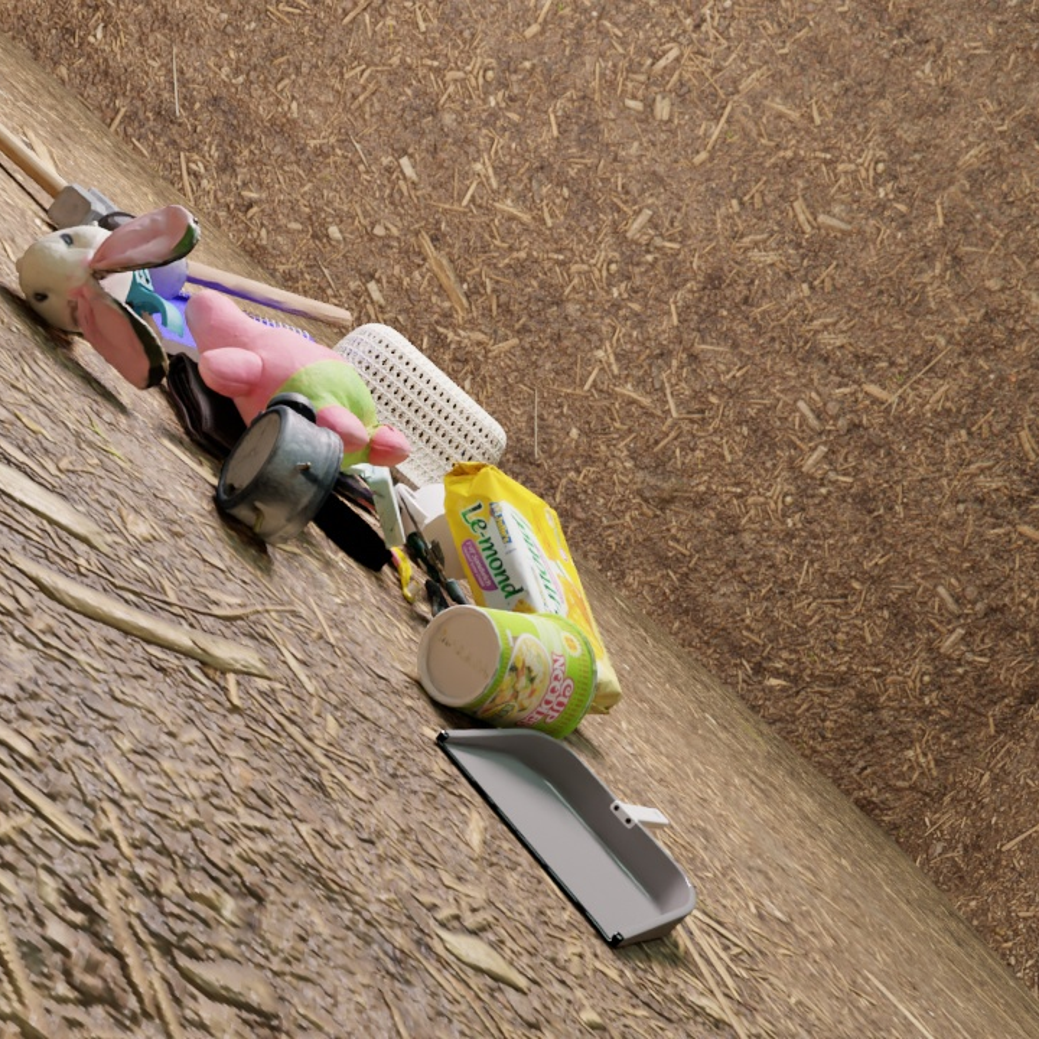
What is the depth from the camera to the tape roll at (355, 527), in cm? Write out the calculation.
Edges: (324, 500), (388, 564)
Real span parallel to the image plane ≈ 7.8 cm
Apparent span = √((388 - 324)² + (564 - 500)²) = 91 px
Focal length ≈ 1320 px
Distance from the camera = focal length × real span / apparent span = 1320 × 7.8 / 91 = 113.1 cm
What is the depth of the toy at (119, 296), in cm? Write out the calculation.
Edges: (146, 212), (146, 389)
Real span parallel to the image plane ≈ 13.1 cm
Apparent span = 389 - 212 = 177 px
Distance from the camera = focal length × real span / apparent span = 1320 × 13.1 / 177 = 97.7 cm
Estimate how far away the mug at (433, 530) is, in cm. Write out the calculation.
Edges: (428, 483), (451, 578)
Real span parallel to the image plane ≈ 9.9 cm
Apparent span = √((451 - 428)² + (578 - 483)²) = 98 px
Distance from the camera = focal length × real span / apparent span = 1320 × 9.9 / 98 = 133.3 cm
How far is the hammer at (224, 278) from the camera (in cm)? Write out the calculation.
Edges: (99, 217), (345, 328)
Real span parallel to the image plane ≈ 27.7 cm
Apparent span = √((345 - 99)² + (328 - 217)²) = 270 px
Distance from the camera = focal length × real span / apparent span = 1320 × 27.7 / 270 = 135.4 cm
